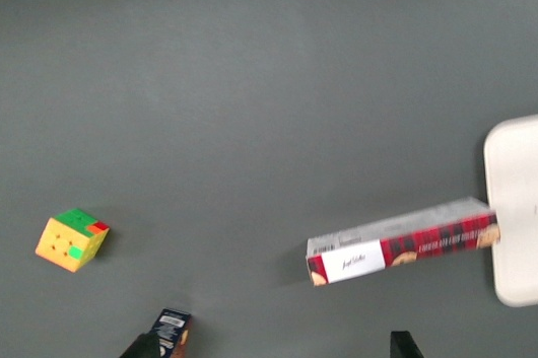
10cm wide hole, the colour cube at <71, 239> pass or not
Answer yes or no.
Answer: Yes
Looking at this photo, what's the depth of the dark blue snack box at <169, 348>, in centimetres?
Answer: Roughly 51.9cm.
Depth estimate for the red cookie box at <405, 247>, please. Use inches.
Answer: The red cookie box at <405, 247> sits about 18.6in away.
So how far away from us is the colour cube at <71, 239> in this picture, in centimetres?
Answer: The colour cube at <71, 239> sits about 52.1cm away.
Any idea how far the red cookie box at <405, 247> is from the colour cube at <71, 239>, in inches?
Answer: I get 17.1in.
